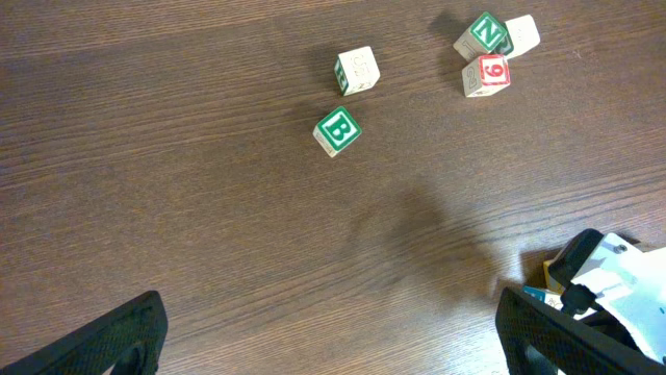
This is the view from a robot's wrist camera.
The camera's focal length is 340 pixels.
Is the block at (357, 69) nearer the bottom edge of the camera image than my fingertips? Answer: no
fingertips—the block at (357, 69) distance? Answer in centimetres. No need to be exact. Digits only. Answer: 25
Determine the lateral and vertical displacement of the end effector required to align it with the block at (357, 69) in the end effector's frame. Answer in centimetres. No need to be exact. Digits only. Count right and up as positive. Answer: (2, 4)
